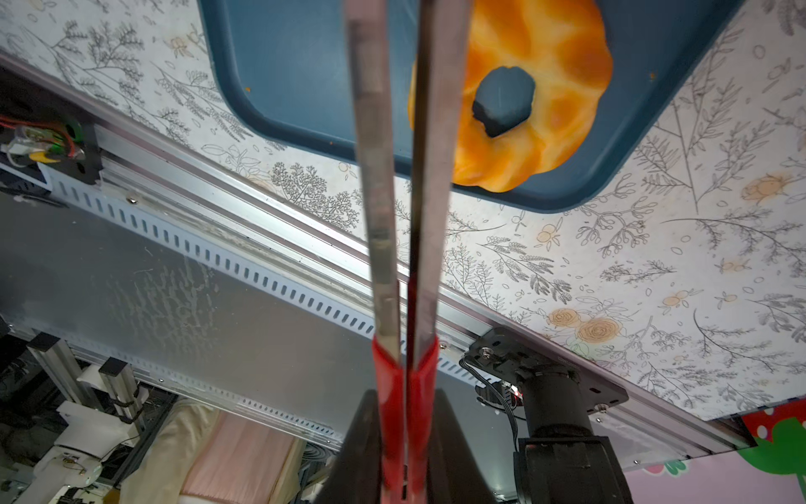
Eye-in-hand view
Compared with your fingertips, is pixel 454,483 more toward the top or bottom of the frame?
bottom

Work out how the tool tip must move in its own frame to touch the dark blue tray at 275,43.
3.1 inches left; 4.6 inches up; 5.9 inches forward

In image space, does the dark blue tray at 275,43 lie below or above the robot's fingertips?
above

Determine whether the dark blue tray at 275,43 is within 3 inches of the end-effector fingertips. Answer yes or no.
no

